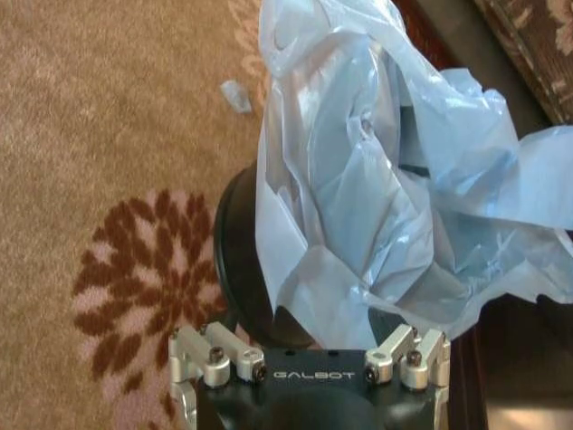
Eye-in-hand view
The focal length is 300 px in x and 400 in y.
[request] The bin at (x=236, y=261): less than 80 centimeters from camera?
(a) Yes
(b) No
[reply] (a) Yes
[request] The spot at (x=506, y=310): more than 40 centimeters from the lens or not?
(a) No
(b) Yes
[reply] (b) Yes
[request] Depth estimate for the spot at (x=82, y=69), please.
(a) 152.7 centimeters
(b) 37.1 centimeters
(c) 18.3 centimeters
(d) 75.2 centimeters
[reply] (b) 37.1 centimeters
